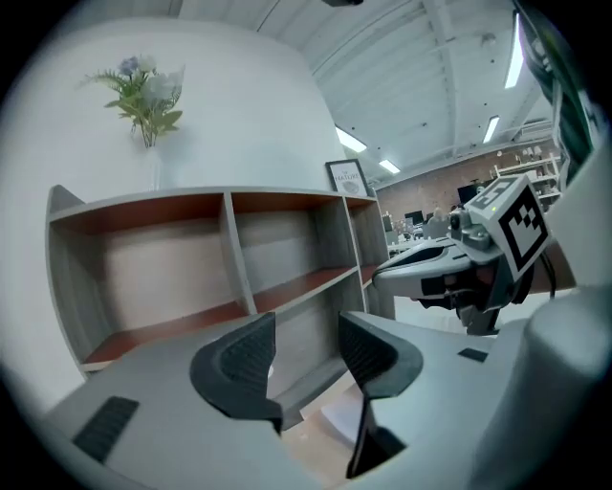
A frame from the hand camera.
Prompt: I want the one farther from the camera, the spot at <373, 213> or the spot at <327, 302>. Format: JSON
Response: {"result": "spot at <373, 213>"}

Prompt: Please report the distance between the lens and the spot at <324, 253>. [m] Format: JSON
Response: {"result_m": 0.503}

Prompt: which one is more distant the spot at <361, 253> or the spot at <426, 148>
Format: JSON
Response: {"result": "spot at <426, 148>"}

